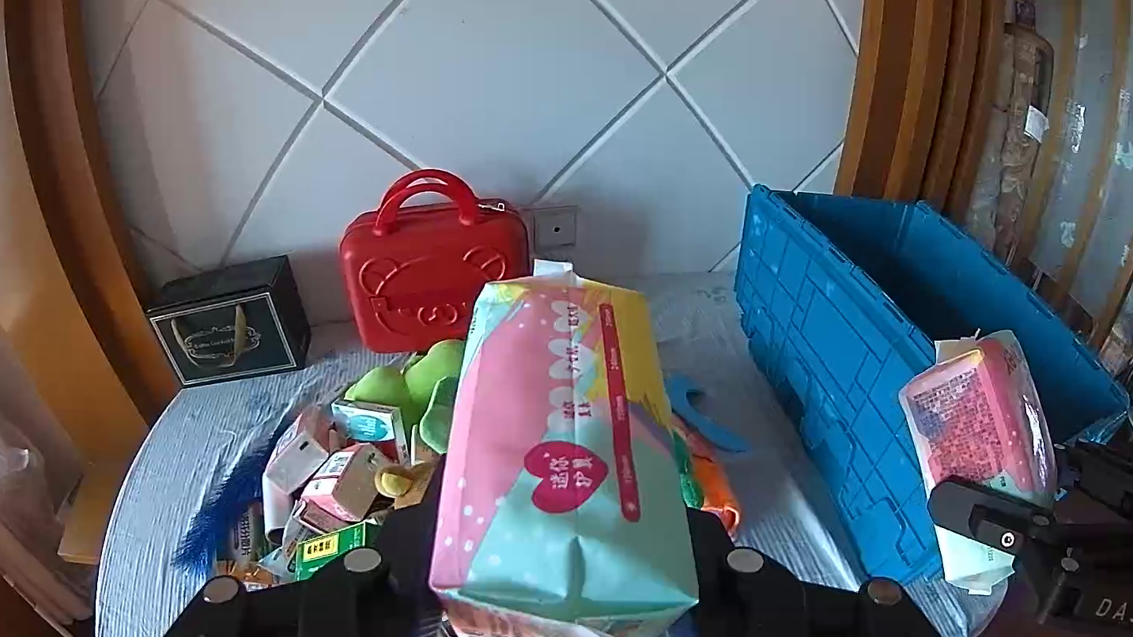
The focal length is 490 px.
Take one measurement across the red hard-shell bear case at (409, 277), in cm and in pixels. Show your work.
Real size ≈ 29.8 cm
Opposite edges: (357, 328), (490, 200)
Apparent size = √((490 − 357)² + (328 − 200)²) = 185 px
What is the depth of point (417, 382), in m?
0.61
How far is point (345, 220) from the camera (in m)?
0.80
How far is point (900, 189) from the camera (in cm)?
83.7
